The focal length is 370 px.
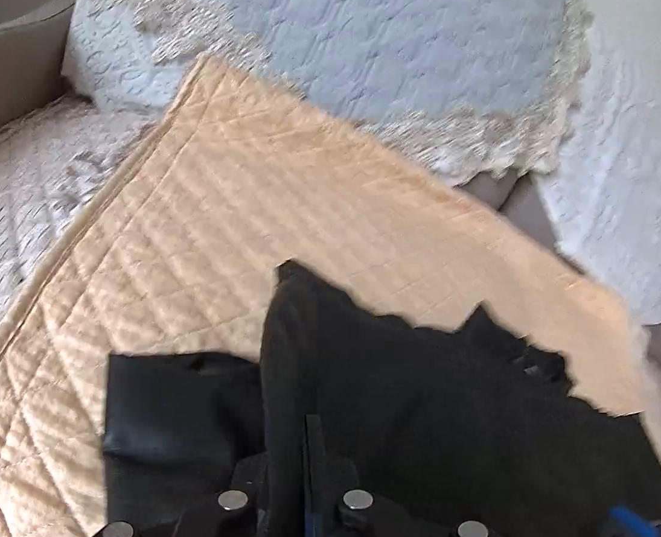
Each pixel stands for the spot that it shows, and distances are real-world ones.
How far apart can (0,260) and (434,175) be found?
0.497 meters

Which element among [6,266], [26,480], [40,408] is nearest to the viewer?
[26,480]

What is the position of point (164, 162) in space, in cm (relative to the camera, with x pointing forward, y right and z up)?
(30.3, -14.6, 10.1)

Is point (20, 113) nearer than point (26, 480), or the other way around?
point (26, 480)

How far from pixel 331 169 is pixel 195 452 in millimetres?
379

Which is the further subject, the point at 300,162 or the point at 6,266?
the point at 300,162

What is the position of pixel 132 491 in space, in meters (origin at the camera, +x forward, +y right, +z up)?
(0.111, -0.077, -0.086)

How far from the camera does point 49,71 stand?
0.339 metres

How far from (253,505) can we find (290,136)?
15.89 inches

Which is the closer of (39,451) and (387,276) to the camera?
(39,451)

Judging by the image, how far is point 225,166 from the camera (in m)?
0.344

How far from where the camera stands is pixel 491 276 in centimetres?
47.0

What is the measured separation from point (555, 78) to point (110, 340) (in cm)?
66.4

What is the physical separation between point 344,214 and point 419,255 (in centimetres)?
9.2

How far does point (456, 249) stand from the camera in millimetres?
463

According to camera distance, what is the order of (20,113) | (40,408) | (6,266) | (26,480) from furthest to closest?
1. (20,113)
2. (6,266)
3. (40,408)
4. (26,480)

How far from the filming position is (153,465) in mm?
124

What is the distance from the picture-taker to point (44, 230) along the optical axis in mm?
198

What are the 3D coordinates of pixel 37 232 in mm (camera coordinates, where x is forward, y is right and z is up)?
(193, -194, 33)

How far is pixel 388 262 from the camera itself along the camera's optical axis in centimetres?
35.5

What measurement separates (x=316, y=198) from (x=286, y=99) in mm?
132

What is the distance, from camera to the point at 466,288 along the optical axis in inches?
15.94

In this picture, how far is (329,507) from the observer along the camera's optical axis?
0.255 feet
